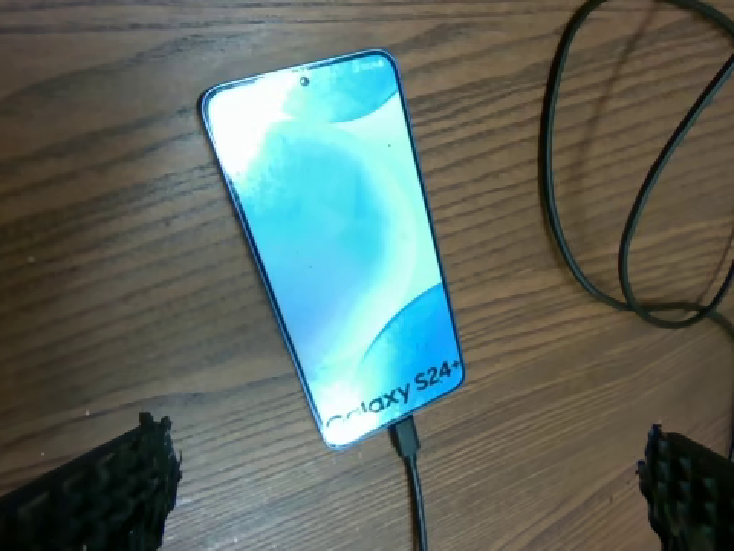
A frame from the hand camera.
In the plane at right angles to the fingers, the tool must move to align with the phone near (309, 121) by 3.8 cm left and 4.3 cm up.
Counting only the direction the gripper points, the phone is ahead of the jaw tips by 11.9 cm.
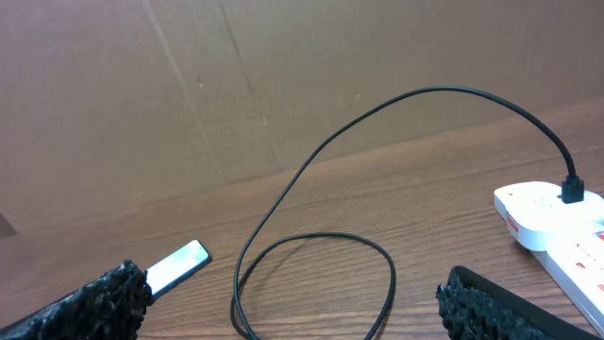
Counting only the direction the gripper points, the phone is ahead of the jaw tips by 28.7 cm.
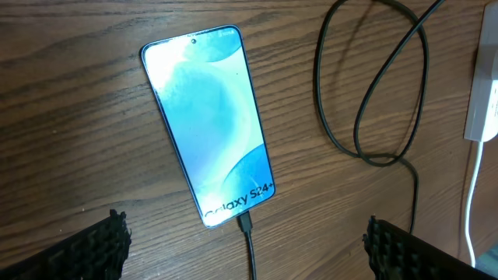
Counting only the direction the gripper points, the phone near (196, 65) is ahead of the jaw tips by 11.8 cm.
